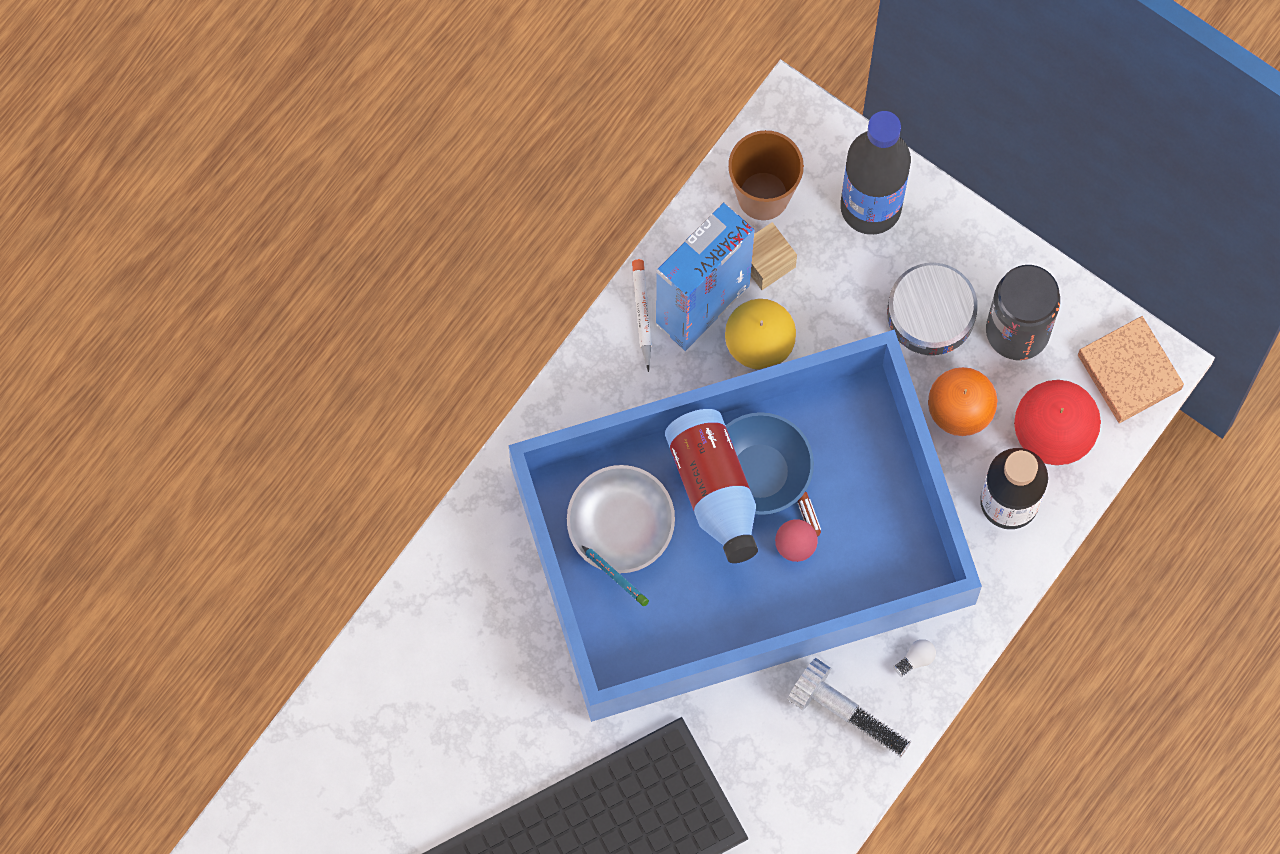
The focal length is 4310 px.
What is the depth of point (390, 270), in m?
5.11
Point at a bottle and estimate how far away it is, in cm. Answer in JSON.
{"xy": [1014, 488], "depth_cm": 398.3}
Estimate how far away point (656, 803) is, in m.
4.00
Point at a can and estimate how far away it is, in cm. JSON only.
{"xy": [932, 309], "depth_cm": 410.6}
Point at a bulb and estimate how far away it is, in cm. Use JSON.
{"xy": [916, 657], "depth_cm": 403.0}
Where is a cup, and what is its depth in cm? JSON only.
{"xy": [765, 173], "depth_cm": 417.4}
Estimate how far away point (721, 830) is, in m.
3.99
